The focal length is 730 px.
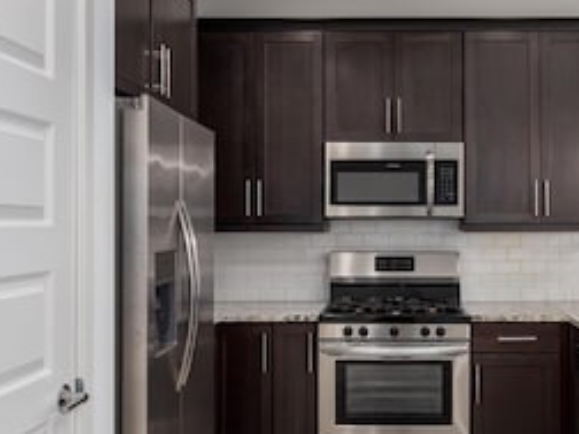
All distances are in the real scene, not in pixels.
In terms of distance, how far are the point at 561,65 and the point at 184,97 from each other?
2039 millimetres

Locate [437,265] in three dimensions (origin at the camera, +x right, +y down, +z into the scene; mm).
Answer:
(865, 278, 4104)

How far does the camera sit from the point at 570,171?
381 centimetres

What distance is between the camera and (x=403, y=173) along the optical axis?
3893mm

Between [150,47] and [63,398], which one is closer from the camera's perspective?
[63,398]

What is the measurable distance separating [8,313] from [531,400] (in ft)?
9.20

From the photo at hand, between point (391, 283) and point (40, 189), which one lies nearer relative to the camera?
point (40, 189)

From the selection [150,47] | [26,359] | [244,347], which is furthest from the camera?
[244,347]

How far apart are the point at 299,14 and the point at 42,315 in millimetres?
2954

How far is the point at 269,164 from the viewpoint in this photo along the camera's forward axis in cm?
403

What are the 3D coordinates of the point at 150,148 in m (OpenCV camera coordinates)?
(-0.42, -0.22, 2.38)

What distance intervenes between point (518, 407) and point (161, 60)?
2.41 meters

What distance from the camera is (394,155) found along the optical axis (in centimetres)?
389

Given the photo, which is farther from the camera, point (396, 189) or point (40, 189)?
point (396, 189)

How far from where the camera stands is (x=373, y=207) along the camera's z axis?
3.92 meters

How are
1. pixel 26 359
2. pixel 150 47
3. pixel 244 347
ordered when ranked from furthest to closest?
pixel 244 347 > pixel 150 47 > pixel 26 359

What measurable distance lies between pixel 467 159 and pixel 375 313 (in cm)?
97

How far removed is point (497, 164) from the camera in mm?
3867

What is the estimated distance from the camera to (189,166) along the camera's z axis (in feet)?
9.34

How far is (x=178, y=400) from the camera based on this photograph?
274 cm

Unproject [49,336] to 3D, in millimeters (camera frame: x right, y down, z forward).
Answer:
(-552, 281, 1817)

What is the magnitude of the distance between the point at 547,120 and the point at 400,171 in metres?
0.86

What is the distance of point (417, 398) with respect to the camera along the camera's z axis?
364 centimetres
